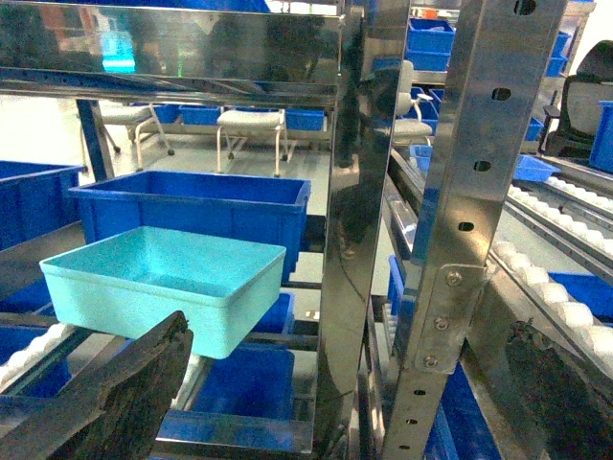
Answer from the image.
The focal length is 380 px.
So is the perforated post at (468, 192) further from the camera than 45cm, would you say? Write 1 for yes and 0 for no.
0
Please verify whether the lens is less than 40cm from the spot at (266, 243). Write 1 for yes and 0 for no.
0
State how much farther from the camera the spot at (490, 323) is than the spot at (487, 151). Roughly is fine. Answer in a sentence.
From the viewpoint, the spot at (490, 323) is farther than the spot at (487, 151) by approximately 4cm.
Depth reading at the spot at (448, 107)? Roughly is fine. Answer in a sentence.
As far as I can tell, the spot at (448, 107) is 27cm from the camera.
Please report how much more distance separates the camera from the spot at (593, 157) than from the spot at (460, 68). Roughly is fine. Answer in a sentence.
The spot at (593, 157) sits deeper in the scene than the spot at (460, 68), by 83cm.
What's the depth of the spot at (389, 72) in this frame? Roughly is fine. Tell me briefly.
The spot at (389, 72) appears at a camera distance of 23cm.
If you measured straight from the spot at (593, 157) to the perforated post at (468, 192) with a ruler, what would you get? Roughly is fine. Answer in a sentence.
The distance of the spot at (593, 157) from the perforated post at (468, 192) is about 107cm.
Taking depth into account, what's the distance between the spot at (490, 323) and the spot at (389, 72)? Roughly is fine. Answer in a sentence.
distance from the spot at (490, 323) to the spot at (389, 72) is roughly 21cm
